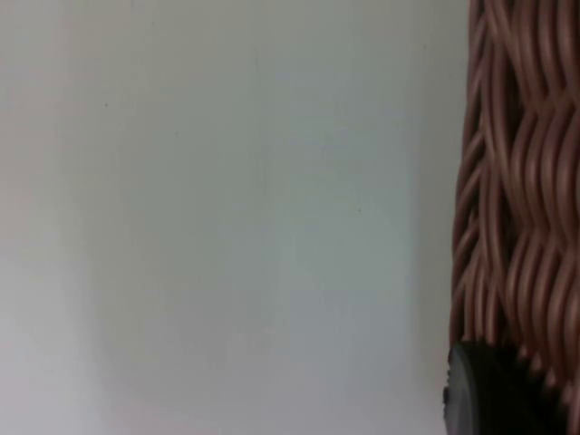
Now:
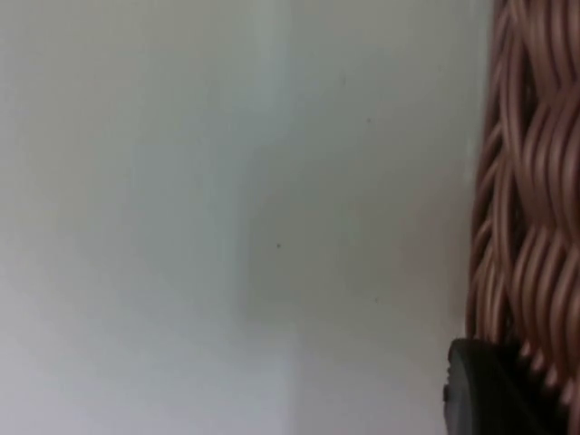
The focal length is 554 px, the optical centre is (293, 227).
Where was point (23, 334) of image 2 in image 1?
out of view
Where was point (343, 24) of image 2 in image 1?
out of view
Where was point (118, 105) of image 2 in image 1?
out of view
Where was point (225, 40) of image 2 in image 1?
out of view
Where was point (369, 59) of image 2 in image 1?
out of view
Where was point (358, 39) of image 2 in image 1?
out of view
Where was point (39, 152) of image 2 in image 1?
out of view
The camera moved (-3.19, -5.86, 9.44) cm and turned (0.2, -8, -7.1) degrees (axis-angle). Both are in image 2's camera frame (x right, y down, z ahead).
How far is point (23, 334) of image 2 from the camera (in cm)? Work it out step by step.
Match in image 1: out of view, so can't triangulate
Estimated depth ~ 12.9 cm
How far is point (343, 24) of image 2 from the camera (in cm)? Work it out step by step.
Match in image 1: out of view, so can't triangulate
Estimated depth ~ 12.9 cm
